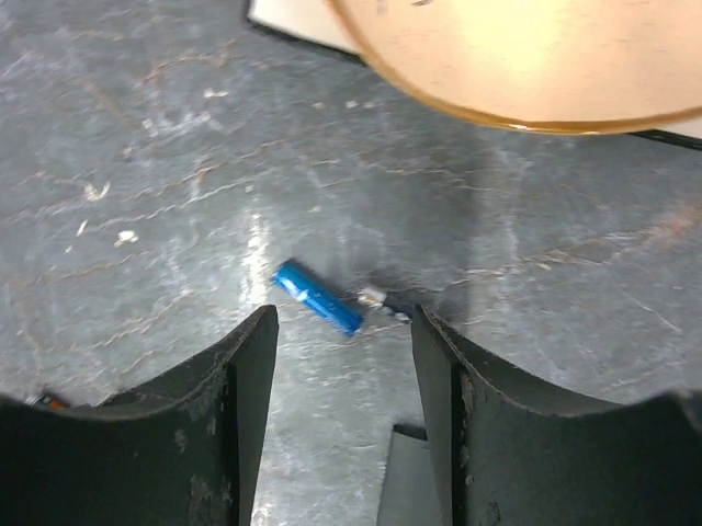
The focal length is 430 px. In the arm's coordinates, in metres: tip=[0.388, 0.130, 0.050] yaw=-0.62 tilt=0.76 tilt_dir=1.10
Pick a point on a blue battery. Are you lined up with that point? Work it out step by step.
Blue battery: pixel (291, 276)
Where the gripper would land if it went straight down: (354, 294)
Offset right in the picture ≈ -0.026 m
Offset up in the picture ≈ 0.009 m
Picture right, in the arm's axes = (cos(yaw), sin(yaw)) = (cos(-0.62), sin(-0.62)) = (0.814, -0.581)
Picture up, in the arm's axes = (-sin(yaw), cos(yaw)) = (0.581, 0.814)
Move = offset right * picture right + offset up * picture up = -0.026 * (0.814, -0.581) + 0.009 * (0.581, 0.814) = (-0.016, 0.022) m
New position = tip + move = (0.388, 0.130) + (-0.016, 0.022) = (0.372, 0.152) m
Distance to move = sqrt((-0.016)^2 + 0.022^2) = 0.027 m
Lined up (within 0.02 m)? 0.027 >= 0.02, so no
